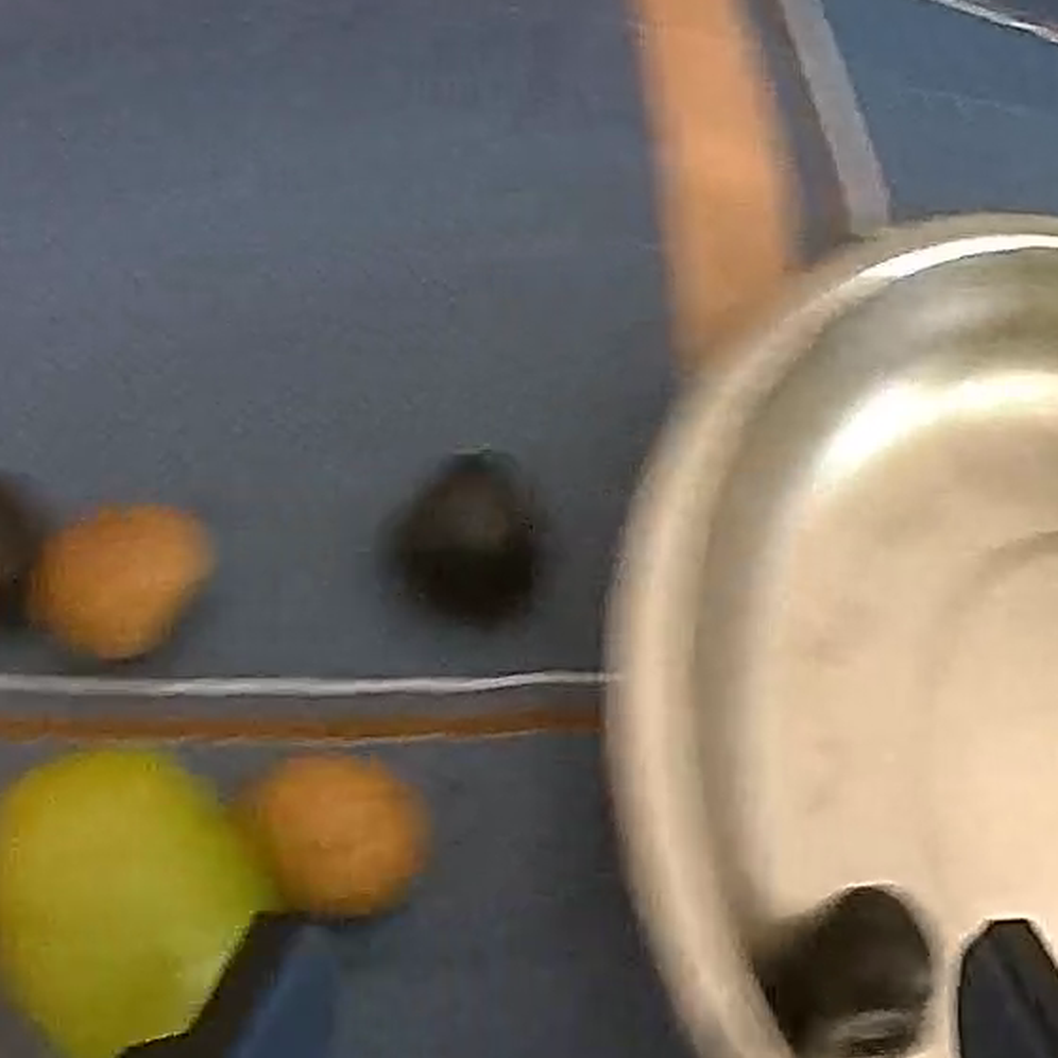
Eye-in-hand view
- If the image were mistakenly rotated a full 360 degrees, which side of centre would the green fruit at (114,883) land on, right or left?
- Left.
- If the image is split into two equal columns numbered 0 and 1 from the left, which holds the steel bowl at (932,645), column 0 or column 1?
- Column 1.
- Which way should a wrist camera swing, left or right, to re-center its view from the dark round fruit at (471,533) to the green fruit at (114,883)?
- Left.
